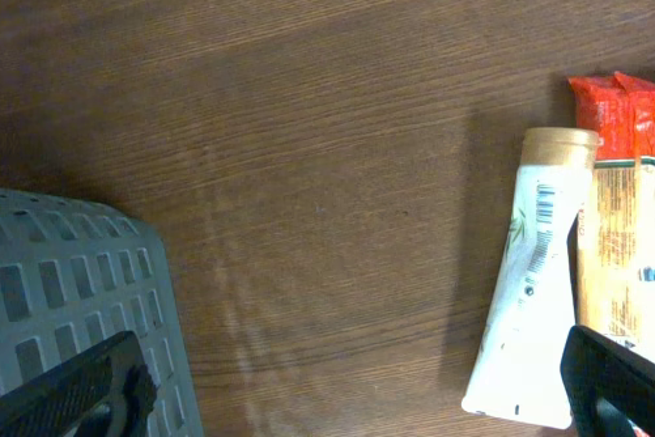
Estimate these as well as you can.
Question: lateral delta fingertips to the grey slotted basket at <54, 280>
Use inches. Round it.
Answer: 6 to the left

Question: lateral delta fingertips to the white tube at <515, 386>
Use inches. Round it.
Answer: 5 to the right

Question: vertical distance from gripper axis to the white tube at <515, 386> (gripper frame)? Use inches. Round it.
Answer: 7 down

Question: How far in the gripper's pointing direction does the white tube at <515, 386> lie beyond the fingertips? Use inches. Round it. Leave out the unit.
Answer: 6

